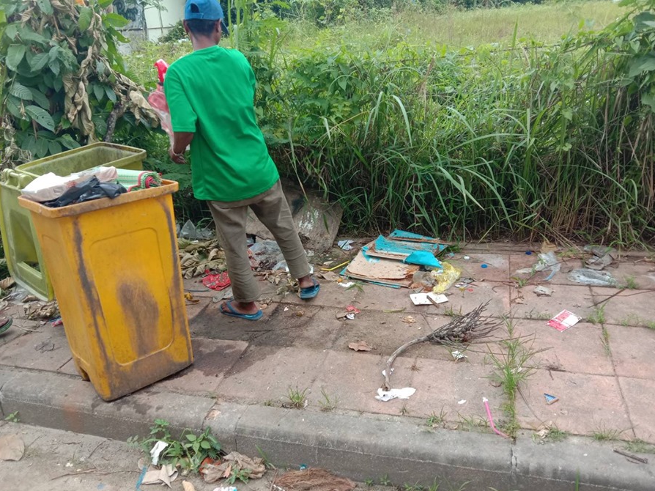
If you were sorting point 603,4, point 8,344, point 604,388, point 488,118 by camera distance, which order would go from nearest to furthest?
point 604,388 → point 8,344 → point 488,118 → point 603,4

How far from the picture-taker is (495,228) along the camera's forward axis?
440 centimetres

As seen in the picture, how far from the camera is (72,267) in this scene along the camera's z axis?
249 cm

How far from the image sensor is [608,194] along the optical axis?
4.10m

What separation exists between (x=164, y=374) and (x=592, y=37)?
12.0 ft

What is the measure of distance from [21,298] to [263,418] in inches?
99.4

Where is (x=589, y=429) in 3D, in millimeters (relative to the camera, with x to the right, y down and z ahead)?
(1111, 781, 2356)

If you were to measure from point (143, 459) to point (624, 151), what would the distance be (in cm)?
378

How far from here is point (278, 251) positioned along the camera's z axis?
446 cm

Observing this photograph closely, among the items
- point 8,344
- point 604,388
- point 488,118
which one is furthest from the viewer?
point 488,118

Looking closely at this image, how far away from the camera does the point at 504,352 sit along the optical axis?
2942mm

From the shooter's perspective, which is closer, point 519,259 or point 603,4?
point 519,259

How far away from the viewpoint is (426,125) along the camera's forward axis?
14.2 ft

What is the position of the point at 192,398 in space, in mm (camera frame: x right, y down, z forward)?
(-677, 765, 2777)

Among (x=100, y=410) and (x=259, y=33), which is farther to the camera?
(x=259, y=33)

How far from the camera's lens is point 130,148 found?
348 centimetres

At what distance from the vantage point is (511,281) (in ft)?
12.2

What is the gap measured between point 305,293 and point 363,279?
0.47m

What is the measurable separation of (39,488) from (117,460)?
344mm

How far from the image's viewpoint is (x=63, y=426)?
2908mm

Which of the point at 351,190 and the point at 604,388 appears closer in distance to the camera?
the point at 604,388

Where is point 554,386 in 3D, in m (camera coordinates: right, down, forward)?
(1.08, 0.67, 2.64)

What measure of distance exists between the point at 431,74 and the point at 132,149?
7.93ft
